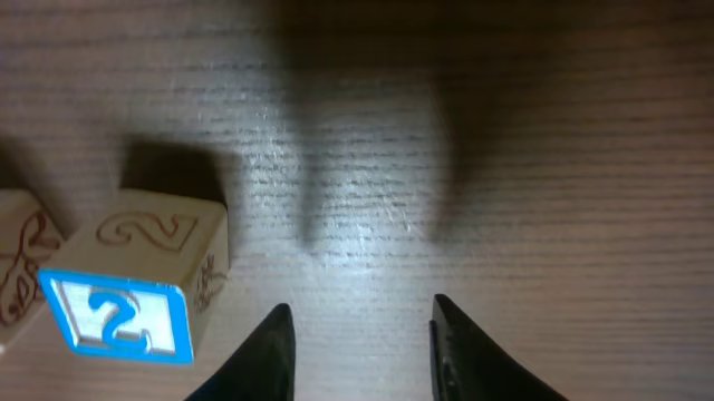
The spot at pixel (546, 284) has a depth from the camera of 4.4in.
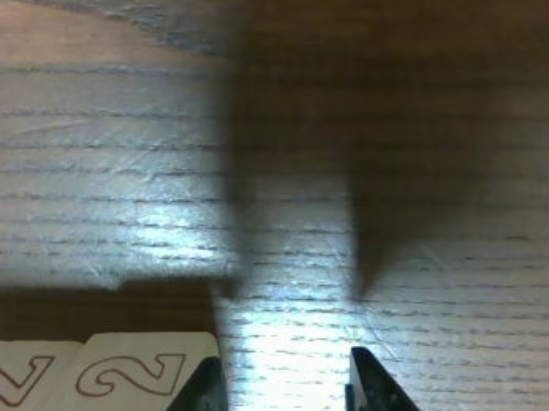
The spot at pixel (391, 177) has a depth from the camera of 3.8in.
